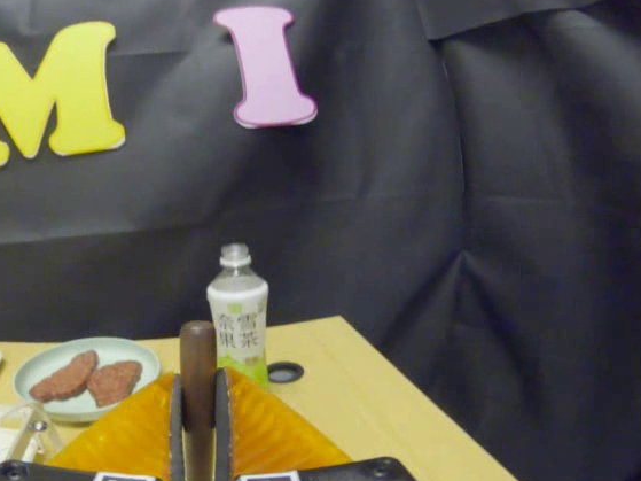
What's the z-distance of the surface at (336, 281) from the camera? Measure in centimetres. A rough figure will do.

approx. 74 centimetres

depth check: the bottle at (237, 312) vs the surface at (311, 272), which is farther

the surface at (311, 272)

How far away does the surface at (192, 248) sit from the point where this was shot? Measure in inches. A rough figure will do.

approx. 25 inches

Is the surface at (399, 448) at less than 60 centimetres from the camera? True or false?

true

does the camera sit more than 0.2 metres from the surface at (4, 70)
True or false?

true

